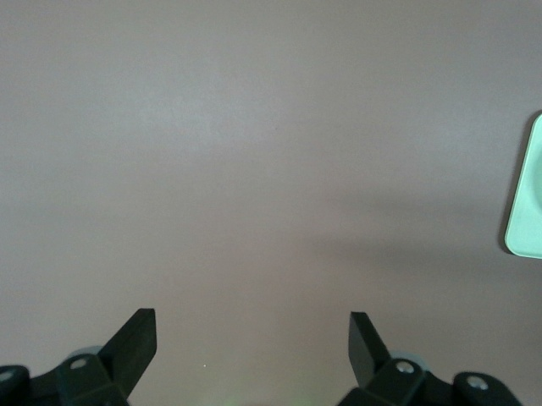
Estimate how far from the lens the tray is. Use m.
0.586 m

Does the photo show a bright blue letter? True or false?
False

